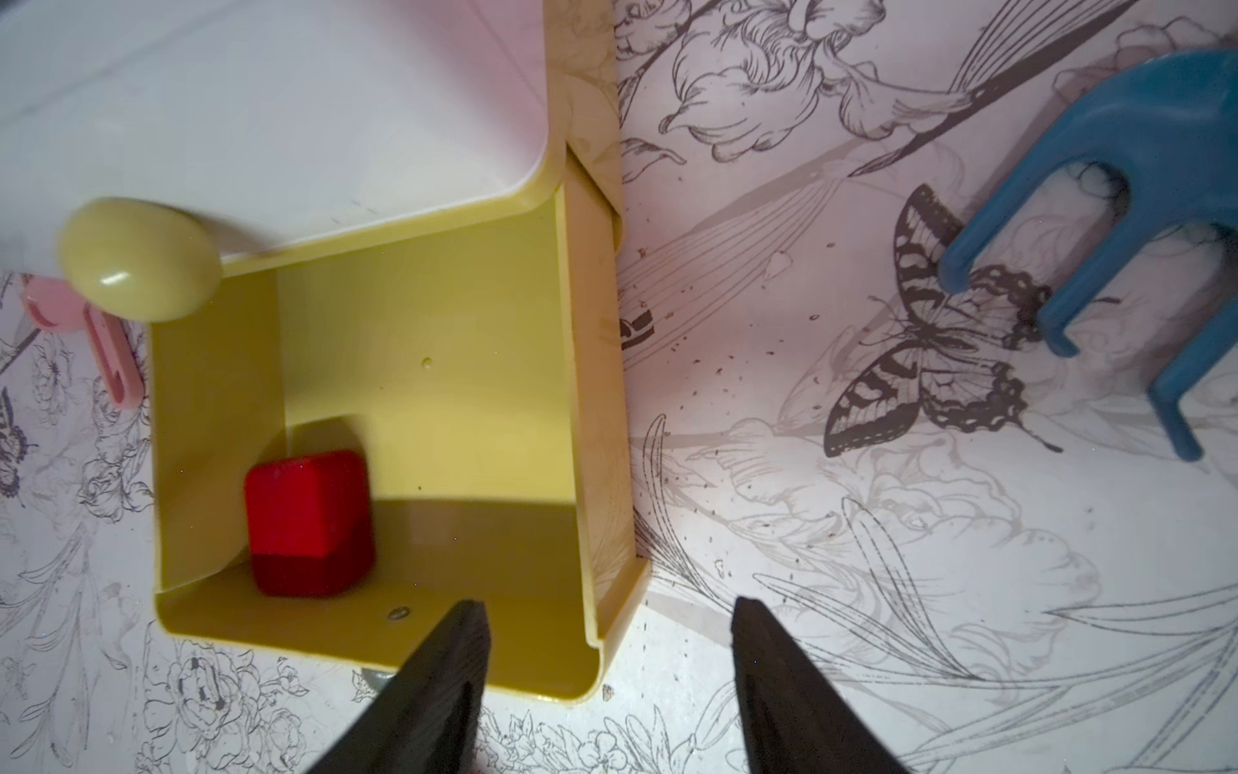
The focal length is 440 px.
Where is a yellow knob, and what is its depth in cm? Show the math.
Pixel: (139, 256)
Opposite edges: (126, 317), (153, 204)
Size in pixels = √((153 − 126)² + (317 − 204)²) = 116 px
True size ≈ 2.7 cm
Depth = focal length × true size ÷ size in pixels = 440 × 2.7 ÷ 116 = 10.2 cm
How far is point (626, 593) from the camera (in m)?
0.146
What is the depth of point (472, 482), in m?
0.199
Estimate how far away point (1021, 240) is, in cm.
14.1
